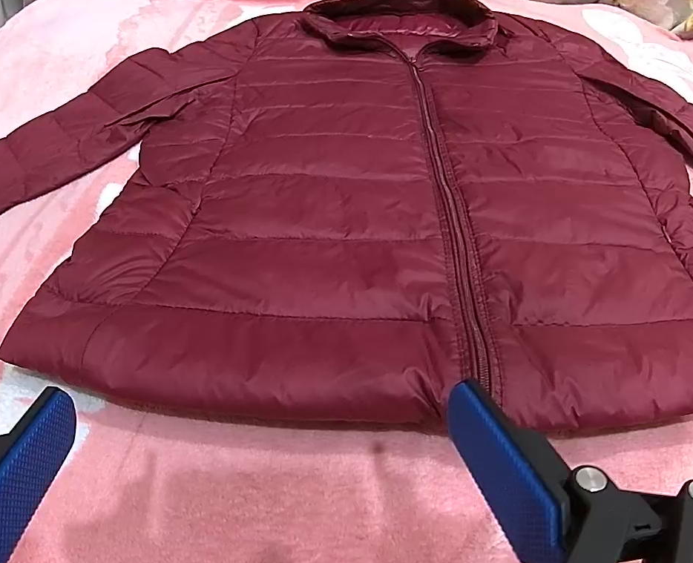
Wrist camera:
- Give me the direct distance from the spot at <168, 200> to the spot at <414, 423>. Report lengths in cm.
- ~21.7 cm
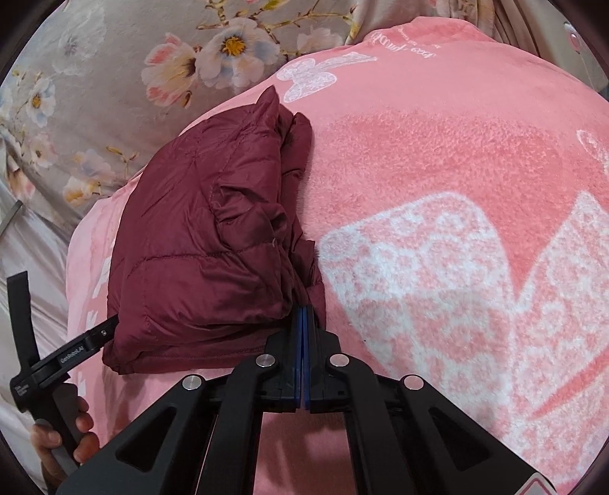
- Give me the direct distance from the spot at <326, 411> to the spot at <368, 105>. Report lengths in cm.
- ~28.6 cm
